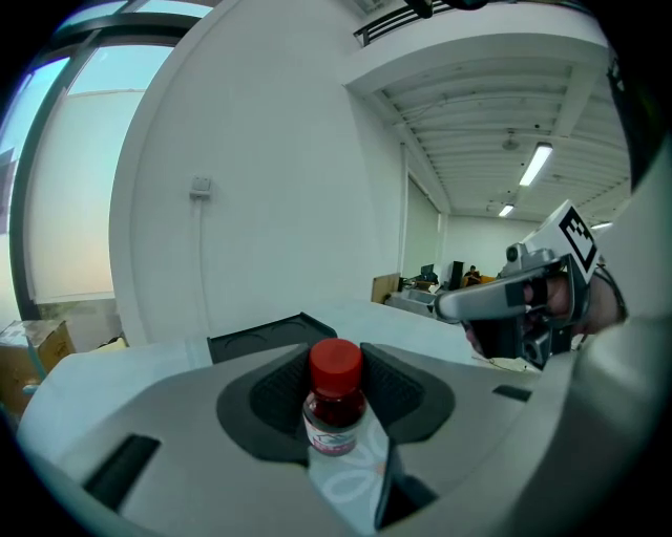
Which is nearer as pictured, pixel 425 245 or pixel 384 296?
pixel 384 296

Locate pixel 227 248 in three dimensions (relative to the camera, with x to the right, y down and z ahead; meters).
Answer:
(-0.462, -0.084, 0.590)

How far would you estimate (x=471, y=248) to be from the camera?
3827 mm

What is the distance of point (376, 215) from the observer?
1.361m

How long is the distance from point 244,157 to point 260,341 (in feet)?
2.434

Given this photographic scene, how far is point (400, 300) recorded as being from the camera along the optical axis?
153.7 centimetres

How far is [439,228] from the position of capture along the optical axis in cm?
406.8

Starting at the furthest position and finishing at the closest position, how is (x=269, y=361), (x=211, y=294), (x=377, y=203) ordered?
(x=377, y=203)
(x=211, y=294)
(x=269, y=361)

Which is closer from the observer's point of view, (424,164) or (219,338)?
(219,338)

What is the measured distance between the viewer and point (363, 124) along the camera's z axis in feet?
3.552

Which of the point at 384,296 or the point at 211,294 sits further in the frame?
the point at 384,296

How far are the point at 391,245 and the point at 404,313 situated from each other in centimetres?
114.7

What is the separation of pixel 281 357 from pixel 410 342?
0.448 meters

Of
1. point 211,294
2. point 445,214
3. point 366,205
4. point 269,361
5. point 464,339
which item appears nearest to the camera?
point 269,361

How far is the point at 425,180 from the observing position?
2452mm

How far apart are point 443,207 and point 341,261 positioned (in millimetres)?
4321

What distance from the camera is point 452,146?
162.4 centimetres

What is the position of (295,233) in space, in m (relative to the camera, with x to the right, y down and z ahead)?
(-0.219, -0.185, 0.821)

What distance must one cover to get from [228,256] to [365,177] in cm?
114.8

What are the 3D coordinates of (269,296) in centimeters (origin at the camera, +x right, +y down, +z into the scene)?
(-34.0, 14.4, 75.8)

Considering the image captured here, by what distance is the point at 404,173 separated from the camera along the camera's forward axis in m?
1.675

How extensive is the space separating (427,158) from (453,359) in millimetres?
2891

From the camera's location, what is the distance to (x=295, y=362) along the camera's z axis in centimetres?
8.0
